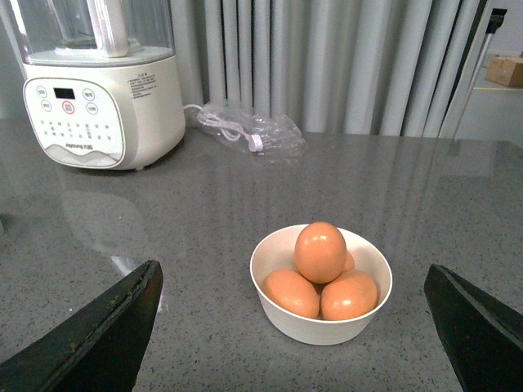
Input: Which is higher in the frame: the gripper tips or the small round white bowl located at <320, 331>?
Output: The gripper tips are higher in the frame.
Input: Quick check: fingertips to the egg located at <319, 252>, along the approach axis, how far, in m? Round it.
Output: Roughly 0.12 m ahead of the tips.
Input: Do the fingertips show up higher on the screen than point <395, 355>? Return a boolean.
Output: True.
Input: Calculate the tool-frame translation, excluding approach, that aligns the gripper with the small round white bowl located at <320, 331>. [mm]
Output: Go 35 mm right and 132 mm down.
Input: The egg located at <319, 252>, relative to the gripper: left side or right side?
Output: Right!
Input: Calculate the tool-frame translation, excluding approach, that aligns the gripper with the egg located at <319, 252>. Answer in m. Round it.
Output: Shift 0.04 m right and 0.09 m down.
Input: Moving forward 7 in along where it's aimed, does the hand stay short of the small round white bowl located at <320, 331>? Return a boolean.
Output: False
